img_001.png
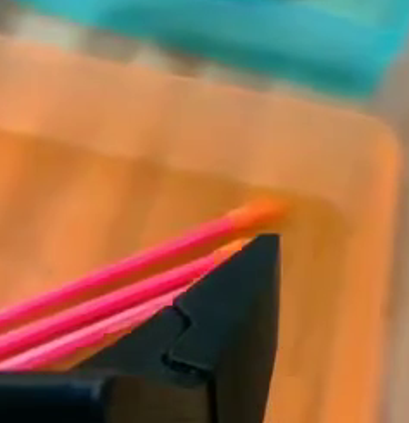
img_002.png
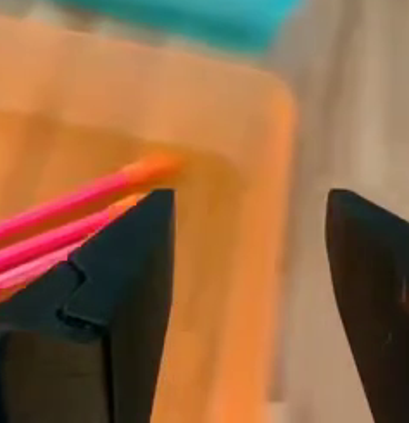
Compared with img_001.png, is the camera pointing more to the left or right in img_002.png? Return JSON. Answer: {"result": "right"}
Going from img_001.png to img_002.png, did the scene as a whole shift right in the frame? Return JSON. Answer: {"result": "no"}
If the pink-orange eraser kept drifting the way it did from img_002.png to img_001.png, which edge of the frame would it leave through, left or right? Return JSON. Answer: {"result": "right"}
